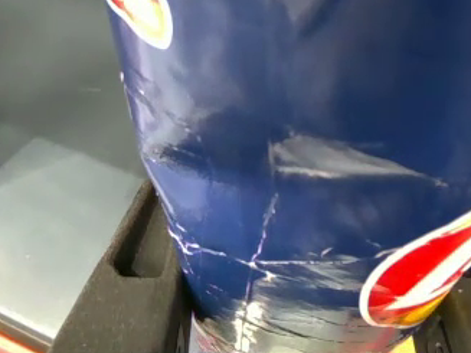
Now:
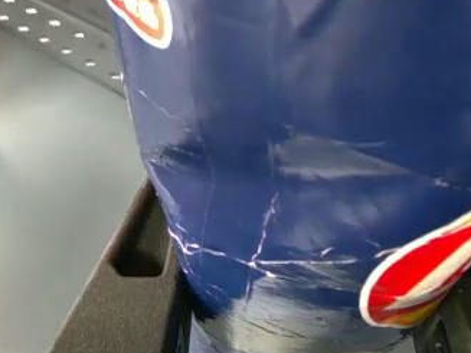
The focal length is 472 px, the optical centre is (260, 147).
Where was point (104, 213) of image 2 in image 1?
out of view
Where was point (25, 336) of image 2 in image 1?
out of view
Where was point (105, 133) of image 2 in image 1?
out of view
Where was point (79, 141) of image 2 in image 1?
out of view
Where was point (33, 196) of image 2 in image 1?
out of view
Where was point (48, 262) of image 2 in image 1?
out of view
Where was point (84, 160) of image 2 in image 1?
out of view
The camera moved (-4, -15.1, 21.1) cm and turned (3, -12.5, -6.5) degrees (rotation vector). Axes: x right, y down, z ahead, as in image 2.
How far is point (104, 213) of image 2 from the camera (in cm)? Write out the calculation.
Match in image 1: out of view, so can't triangulate
Depth ~ 28.5 cm
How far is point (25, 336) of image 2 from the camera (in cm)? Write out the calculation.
Match in image 1: out of view, so can't triangulate
Depth ~ 24.1 cm
